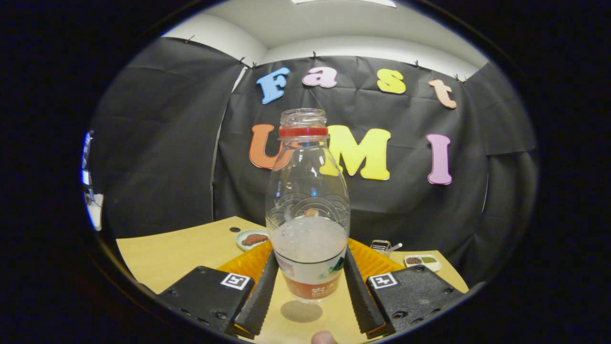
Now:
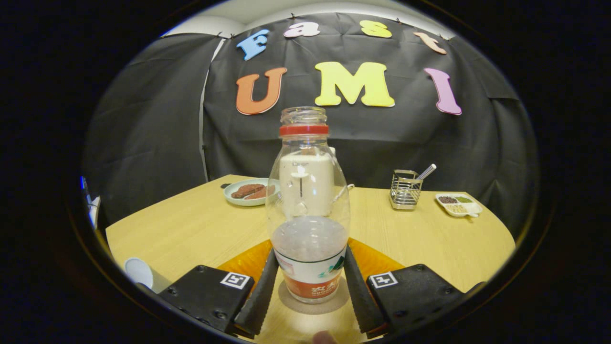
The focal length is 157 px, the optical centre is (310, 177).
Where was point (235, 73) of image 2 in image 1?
[252, 117]
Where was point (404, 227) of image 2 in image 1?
hidden
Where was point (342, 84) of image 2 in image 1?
[347, 153]
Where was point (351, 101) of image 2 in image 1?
[351, 173]
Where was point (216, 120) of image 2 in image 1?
[229, 163]
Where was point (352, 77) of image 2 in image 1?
[357, 146]
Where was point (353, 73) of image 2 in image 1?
[358, 142]
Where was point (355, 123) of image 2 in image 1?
[352, 193]
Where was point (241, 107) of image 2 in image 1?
[254, 158]
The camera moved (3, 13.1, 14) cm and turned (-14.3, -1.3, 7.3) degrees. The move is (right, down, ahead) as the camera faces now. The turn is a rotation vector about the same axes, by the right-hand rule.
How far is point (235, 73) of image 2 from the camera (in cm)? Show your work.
Same point in image 1: (252, 117)
Lens distortion: too large to triangulate
Estimated depth ≈ 71.6 cm
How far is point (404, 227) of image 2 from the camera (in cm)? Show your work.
Same point in image 1: hidden, so can't triangulate
Estimated depth ≈ 27.5 cm
